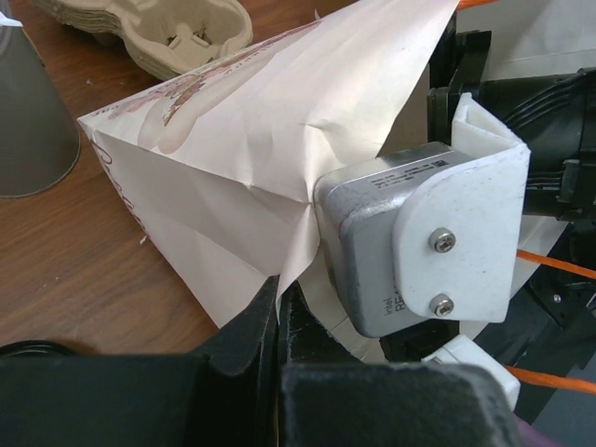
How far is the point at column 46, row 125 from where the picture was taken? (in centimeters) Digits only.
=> 27.6
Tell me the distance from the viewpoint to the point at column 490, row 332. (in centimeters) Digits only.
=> 39.5
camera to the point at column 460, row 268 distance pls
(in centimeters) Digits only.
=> 8.3
